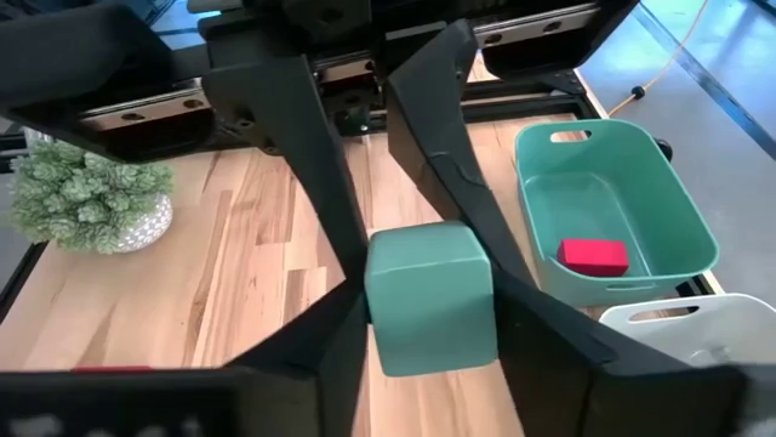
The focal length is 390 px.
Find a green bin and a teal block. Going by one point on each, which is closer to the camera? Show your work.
Green bin: pixel (602, 189), depth: about 48.4 cm
Teal block: pixel (429, 281), depth: about 9.3 cm
Comparison: 9.3 < 48.4
Closer to the camera: teal block
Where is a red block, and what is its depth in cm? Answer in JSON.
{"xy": [591, 256], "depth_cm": 39.0}
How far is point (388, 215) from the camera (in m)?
0.486
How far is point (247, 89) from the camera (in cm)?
10.3
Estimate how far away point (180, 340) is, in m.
0.401
